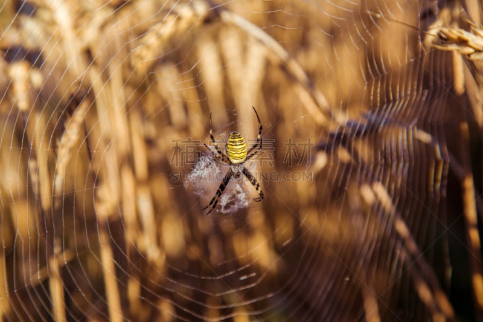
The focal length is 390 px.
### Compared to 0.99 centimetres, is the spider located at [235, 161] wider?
yep

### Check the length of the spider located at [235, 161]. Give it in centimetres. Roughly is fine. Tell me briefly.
4 centimetres or so.

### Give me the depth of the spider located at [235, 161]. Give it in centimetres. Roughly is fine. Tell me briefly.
15 centimetres from the camera.

